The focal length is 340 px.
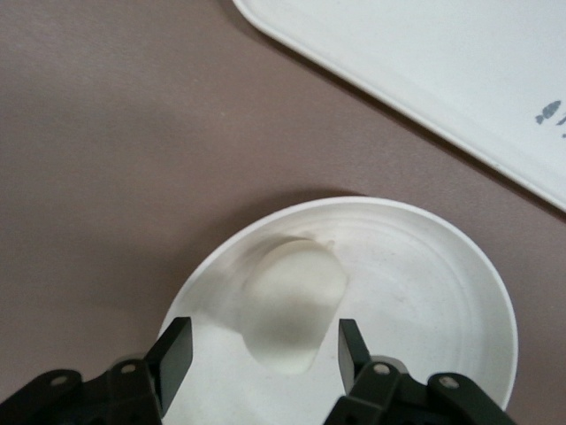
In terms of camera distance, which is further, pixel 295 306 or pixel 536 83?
pixel 536 83

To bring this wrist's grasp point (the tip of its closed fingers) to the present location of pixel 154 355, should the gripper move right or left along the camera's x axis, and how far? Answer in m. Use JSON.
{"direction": "left", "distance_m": 0.037}

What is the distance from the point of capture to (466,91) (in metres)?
0.180

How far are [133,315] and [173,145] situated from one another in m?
0.095

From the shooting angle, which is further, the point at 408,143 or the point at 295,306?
the point at 408,143

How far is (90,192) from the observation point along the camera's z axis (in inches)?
6.76

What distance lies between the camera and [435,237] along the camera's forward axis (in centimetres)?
17.6

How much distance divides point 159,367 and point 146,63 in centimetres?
13.6

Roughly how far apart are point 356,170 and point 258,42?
0.081m

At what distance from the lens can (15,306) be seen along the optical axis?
0.585 ft

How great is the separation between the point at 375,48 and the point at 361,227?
9.0cm

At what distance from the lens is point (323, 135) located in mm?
179

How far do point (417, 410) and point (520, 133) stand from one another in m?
0.162

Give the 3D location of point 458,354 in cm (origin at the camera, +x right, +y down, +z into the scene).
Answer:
(10.2, 8.1, 20.0)

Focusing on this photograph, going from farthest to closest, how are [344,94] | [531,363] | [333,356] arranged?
[531,363], [333,356], [344,94]

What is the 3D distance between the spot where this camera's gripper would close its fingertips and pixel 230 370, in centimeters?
4.0

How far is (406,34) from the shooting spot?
171 mm

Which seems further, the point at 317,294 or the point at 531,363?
the point at 531,363

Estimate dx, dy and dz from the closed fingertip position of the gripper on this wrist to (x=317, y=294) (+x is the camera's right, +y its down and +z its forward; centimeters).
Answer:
(2.5, -2.7, -0.8)

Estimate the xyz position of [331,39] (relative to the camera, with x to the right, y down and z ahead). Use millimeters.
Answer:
(22, -86, 166)

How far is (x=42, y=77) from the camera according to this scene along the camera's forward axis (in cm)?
16.0

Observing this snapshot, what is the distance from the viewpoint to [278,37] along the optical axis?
6.42 inches

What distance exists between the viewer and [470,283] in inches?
7.29

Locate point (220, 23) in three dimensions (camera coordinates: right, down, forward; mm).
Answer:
(-31, -93, 164)

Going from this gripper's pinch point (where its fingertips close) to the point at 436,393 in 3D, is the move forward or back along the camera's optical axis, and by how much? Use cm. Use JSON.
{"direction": "back", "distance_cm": 6.4}

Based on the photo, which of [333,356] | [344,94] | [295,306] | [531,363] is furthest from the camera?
[531,363]

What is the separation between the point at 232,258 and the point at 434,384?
0.331 ft
